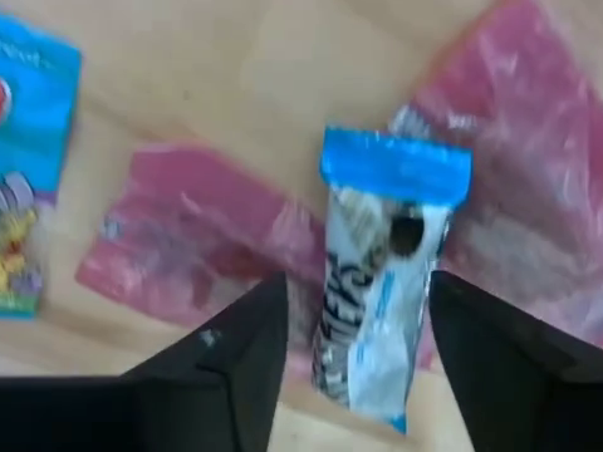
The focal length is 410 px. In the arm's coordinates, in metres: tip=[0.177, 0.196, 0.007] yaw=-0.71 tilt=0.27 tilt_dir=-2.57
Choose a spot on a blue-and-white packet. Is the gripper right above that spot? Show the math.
Blue-and-white packet: at (390, 239)
Where the gripper would land: (371, 293)
Offset right in the image ≈ 0.003 m
Offset up in the image ≈ 0.022 m
Image right, in the arm's axes = (cos(yaw), sin(yaw)) = (cos(-0.71), sin(-0.71)) = (0.758, -0.652)
Image up, in the arm's axes = (-sin(yaw), cos(yaw)) = (0.652, 0.758)
Move = offset right × image right + offset up × image up = 0.003 × (0.758, -0.652) + 0.022 × (0.652, 0.758) = (0.017, 0.015) m
Target = tip + move = (0.177, 0.196) + (0.017, 0.015) = (0.194, 0.211) m
Distance to move = √(0.017² + 0.015²) = 0.023 m
Lined up (within 0.02 m)? 0.023 ≥ 0.02, so no
